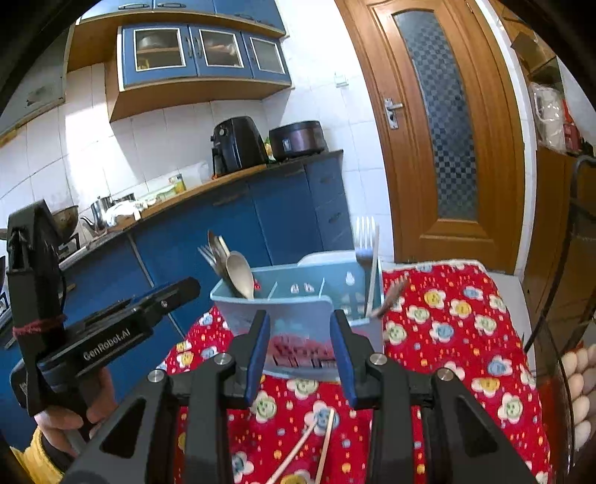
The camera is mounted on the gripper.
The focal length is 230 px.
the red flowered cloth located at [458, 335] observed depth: 25 cm
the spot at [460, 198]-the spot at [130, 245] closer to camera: the spot at [130, 245]
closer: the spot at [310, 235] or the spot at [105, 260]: the spot at [105, 260]
